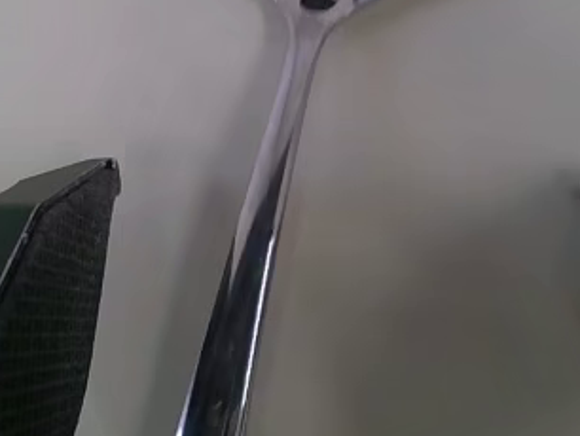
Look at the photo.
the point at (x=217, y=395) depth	9 centimetres
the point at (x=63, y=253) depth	8 centimetres
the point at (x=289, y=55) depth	11 centimetres
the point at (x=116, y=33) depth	12 centimetres
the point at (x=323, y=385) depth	10 centimetres
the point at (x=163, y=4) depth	12 centimetres
